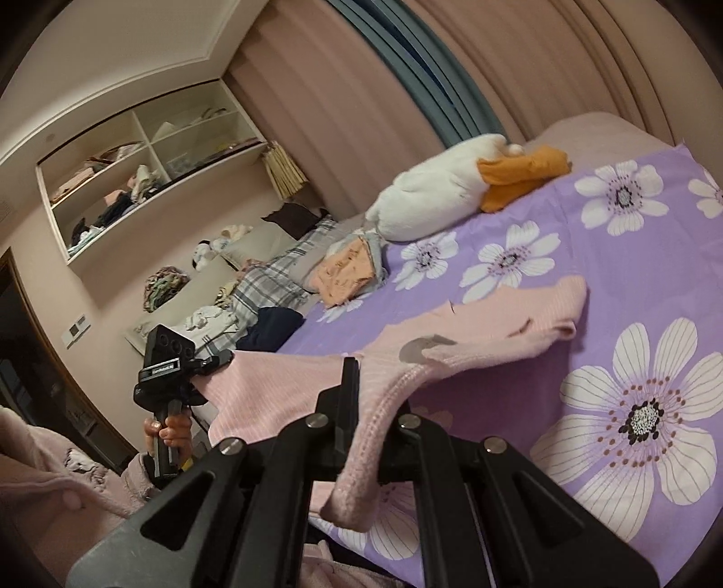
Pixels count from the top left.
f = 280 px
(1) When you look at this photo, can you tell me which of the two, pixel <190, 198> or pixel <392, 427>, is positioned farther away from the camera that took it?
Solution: Pixel <190, 198>.
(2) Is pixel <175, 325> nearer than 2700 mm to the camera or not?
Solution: Yes.
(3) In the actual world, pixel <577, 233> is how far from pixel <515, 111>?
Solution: 981 mm.
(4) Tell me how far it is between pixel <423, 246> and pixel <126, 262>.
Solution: 1723 mm.
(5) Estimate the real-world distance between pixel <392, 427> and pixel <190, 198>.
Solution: 2077 mm.
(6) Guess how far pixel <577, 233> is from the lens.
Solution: 441 mm.
